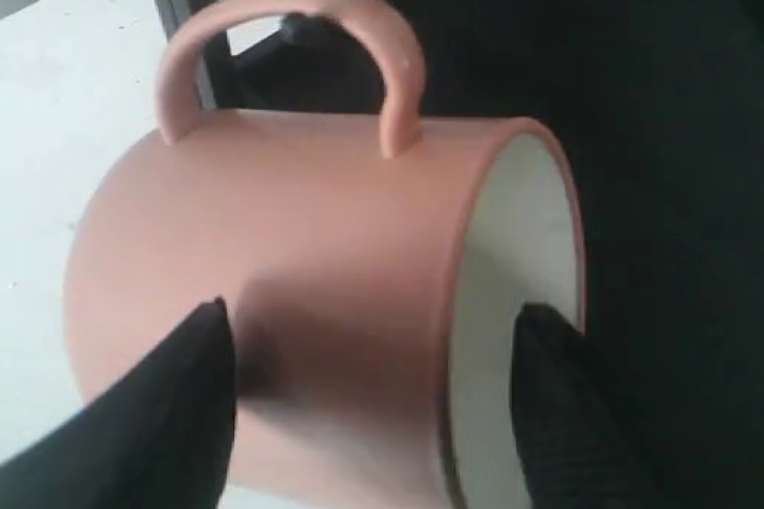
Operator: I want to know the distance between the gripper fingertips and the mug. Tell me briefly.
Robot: roughly 0.017 metres
